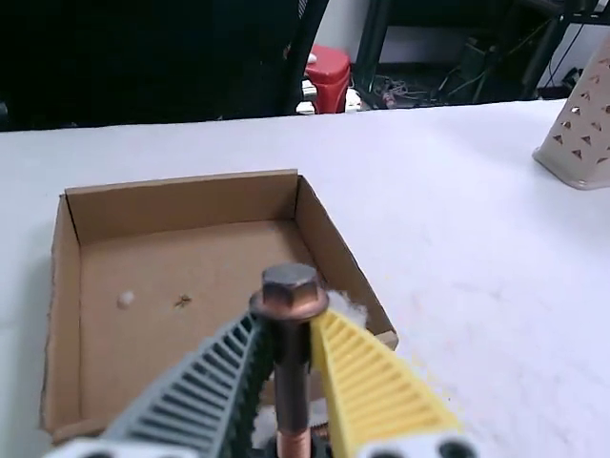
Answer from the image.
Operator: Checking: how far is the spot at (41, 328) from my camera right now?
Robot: ~24.4 centimetres
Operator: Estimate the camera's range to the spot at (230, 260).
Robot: ~30.8 centimetres
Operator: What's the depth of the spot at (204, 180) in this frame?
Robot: ~29.7 centimetres
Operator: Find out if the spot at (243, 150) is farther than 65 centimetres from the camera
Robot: no
